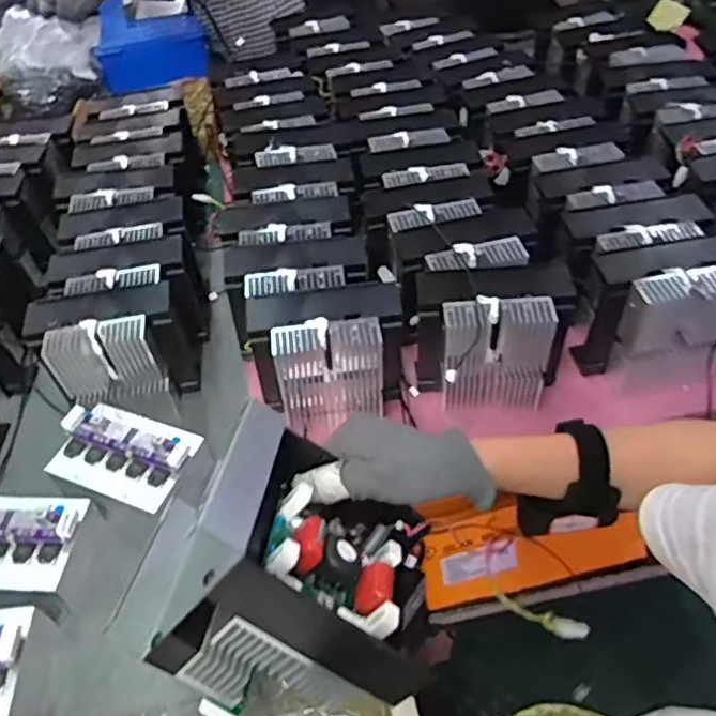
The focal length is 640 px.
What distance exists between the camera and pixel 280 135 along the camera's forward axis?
0.75 m

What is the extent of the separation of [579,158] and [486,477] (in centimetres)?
41.7

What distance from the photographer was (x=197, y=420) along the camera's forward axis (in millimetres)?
642

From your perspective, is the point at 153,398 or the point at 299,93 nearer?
the point at 153,398

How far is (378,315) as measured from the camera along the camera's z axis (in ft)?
1.80

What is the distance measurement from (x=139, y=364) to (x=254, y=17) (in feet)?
2.63

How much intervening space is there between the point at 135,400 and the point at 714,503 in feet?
1.60

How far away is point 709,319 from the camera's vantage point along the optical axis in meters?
0.58

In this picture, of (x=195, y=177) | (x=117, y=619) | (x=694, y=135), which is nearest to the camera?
(x=117, y=619)

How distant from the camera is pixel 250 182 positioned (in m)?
0.70

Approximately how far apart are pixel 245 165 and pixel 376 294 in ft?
0.89

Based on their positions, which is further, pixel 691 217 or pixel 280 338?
pixel 691 217

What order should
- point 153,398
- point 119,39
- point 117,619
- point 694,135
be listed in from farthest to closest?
point 119,39 → point 694,135 → point 153,398 → point 117,619

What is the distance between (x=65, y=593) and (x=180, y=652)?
0.20m

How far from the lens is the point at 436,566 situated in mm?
851

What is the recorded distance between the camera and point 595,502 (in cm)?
45.2

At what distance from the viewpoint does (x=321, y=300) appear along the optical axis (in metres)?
0.56

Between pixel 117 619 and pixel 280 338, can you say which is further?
pixel 280 338

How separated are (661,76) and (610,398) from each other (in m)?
0.45

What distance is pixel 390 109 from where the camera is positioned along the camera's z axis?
79.1 cm

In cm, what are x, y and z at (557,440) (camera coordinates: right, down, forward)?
(13.7, 5.7, 45.2)

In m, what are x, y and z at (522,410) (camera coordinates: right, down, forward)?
(0.155, 0.049, 0.616)

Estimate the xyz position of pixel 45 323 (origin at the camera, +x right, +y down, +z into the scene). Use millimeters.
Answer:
(-284, -31, 575)
